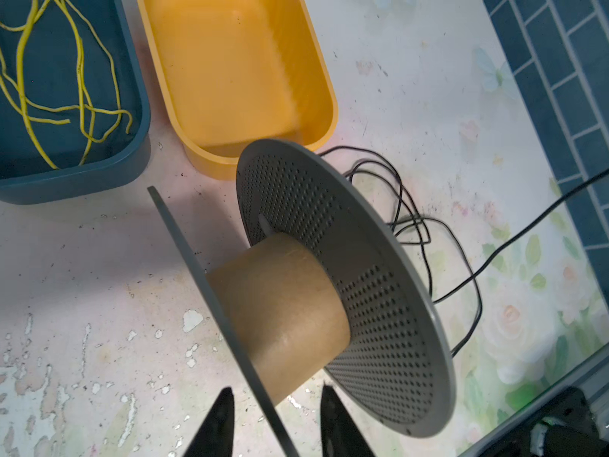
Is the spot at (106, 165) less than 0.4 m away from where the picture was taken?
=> yep
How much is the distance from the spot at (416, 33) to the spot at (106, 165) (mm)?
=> approx 490 mm
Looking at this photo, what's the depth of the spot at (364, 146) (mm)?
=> It's 367 mm away.
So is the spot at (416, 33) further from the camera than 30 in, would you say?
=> nope
